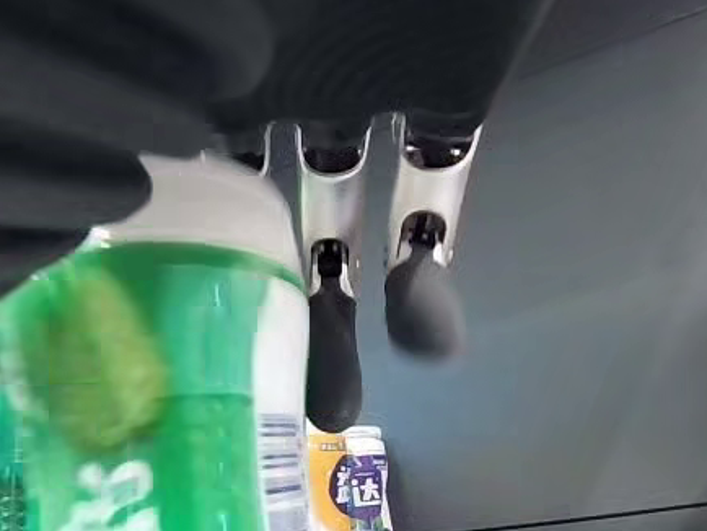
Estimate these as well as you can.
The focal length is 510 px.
front-most of pixel (173, 512), pixel (323, 359): pixel (173, 512)
depth of pixel (331, 381): 11.4 cm
range to pixel (352, 77): 7.0 cm
